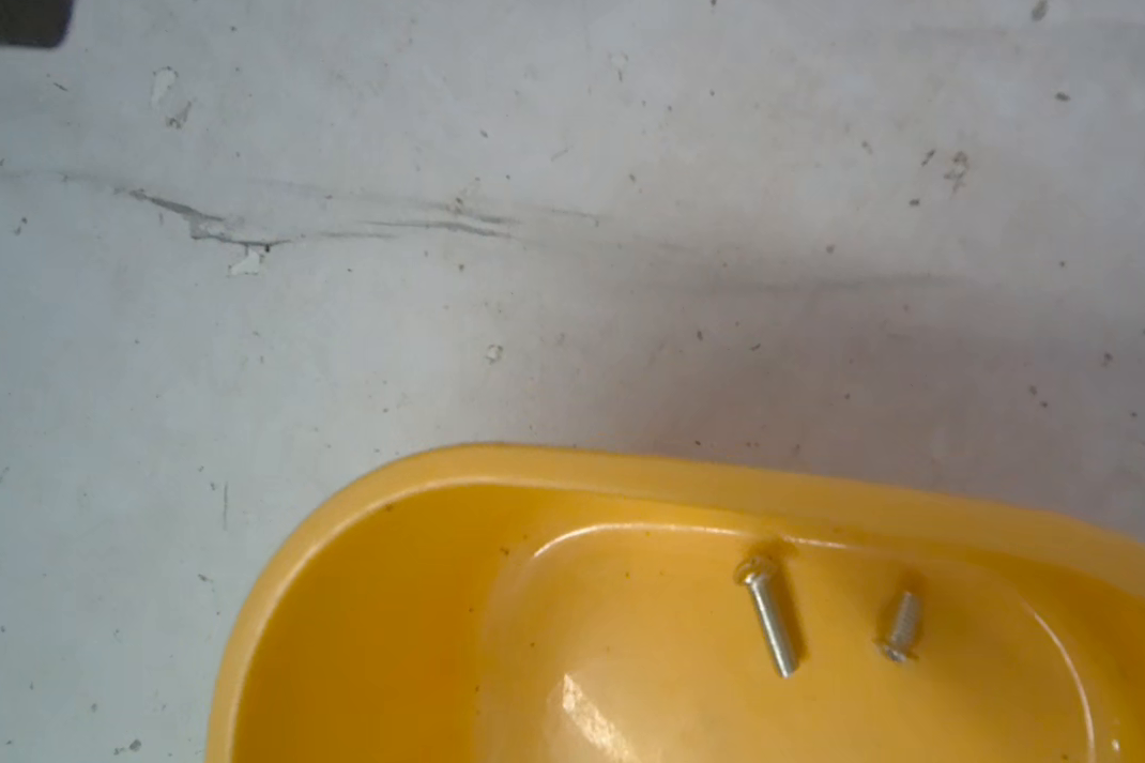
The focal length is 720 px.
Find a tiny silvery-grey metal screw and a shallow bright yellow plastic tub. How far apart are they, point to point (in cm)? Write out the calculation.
Tiny silvery-grey metal screw: pixel (760, 576), depth ≈ 15.5 cm
Shallow bright yellow plastic tub: pixel (495, 625), depth ≈ 17.1 cm
Gap across the image ≈ 6.2 cm
Depth gap = 17.1 − 15.5 = 1.6 cm
Straight-line distance = √(gap across the image² + depth gap²) = √(6.2² + 1.6²) = 6.4 cm
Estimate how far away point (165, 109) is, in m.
0.197
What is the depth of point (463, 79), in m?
0.176
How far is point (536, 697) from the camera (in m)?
0.170
